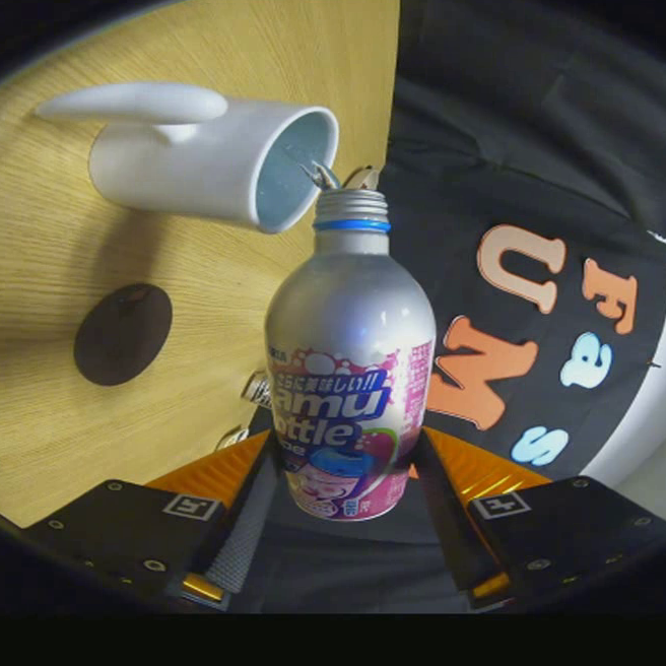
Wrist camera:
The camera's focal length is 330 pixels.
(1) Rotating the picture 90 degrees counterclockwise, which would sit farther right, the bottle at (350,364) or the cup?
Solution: the bottle
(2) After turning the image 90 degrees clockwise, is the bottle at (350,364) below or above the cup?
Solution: below
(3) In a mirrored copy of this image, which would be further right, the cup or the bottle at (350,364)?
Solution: the cup
